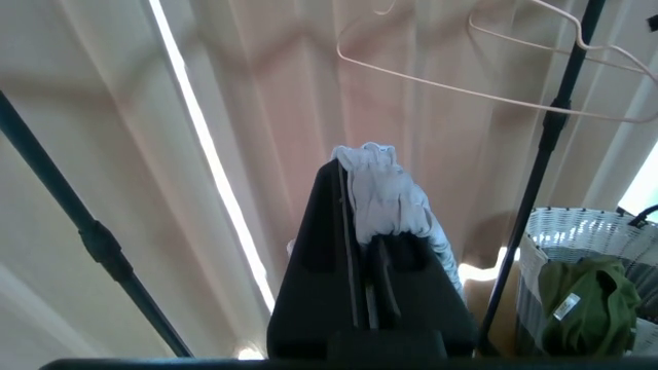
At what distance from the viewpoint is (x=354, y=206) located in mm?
94

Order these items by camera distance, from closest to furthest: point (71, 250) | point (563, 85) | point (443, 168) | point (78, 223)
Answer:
1. point (78, 223)
2. point (563, 85)
3. point (71, 250)
4. point (443, 168)

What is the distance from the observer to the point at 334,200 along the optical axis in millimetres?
95

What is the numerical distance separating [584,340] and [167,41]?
0.881m

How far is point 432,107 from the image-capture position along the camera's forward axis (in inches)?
29.04

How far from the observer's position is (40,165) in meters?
0.341

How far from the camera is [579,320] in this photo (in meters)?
0.626

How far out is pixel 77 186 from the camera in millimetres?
537

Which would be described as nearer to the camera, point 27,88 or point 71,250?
point 27,88

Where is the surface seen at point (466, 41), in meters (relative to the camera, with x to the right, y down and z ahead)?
(0.282, -0.280, 0.667)

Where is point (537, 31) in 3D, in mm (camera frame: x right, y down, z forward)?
(451, -320, 708)

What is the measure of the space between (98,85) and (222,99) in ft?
0.647

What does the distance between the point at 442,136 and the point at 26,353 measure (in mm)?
1080

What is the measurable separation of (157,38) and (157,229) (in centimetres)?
39.4

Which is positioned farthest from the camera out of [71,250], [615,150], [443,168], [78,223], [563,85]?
[615,150]

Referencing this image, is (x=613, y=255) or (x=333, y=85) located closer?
(x=333, y=85)

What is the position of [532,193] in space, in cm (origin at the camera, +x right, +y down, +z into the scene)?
(41.3, 2.3, 66.4)

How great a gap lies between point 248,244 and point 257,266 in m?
0.083

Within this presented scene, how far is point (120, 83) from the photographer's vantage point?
0.514 metres

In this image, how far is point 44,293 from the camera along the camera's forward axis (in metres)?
0.639

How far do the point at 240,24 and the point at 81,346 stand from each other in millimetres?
799

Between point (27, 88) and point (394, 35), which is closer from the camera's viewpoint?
point (27, 88)

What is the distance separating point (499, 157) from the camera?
2.953 feet
